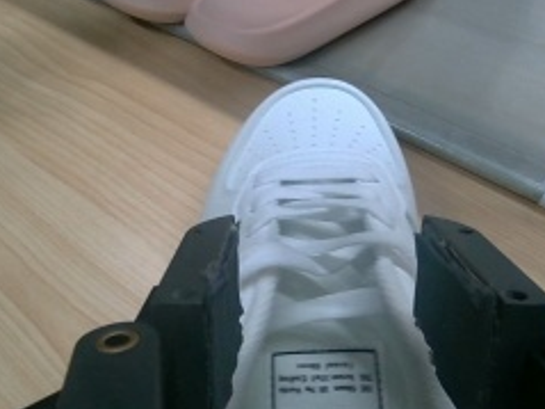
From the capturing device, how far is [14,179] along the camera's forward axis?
303 mm

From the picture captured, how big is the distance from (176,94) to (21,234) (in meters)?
0.134

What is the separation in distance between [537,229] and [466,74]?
126mm

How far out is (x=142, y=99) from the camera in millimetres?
341

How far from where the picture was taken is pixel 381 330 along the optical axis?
0.149m

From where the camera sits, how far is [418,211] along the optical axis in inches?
10.51

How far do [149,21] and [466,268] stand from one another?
1.229 ft

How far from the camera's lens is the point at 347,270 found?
159mm

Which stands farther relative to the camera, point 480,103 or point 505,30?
point 505,30

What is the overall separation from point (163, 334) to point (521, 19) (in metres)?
0.387

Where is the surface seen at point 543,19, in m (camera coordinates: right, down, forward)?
(0.200, -0.136, 0.364)

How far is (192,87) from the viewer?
34.6 centimetres

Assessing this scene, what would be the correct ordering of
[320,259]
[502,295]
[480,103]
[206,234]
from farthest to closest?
[480,103]
[320,259]
[206,234]
[502,295]

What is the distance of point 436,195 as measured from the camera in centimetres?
27.3

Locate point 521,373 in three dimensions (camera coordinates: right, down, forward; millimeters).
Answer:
(38, 26, 73)

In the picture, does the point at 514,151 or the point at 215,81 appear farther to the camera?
the point at 215,81

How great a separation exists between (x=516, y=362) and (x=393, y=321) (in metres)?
0.071

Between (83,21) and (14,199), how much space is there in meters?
0.183

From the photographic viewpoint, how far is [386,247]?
160 mm

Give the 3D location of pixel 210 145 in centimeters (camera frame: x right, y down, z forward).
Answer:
(-3.8, -3.6, 31.0)

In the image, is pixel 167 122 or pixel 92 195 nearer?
pixel 92 195

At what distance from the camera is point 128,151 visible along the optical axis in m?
0.311

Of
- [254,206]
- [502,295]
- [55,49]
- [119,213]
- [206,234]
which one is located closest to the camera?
[502,295]
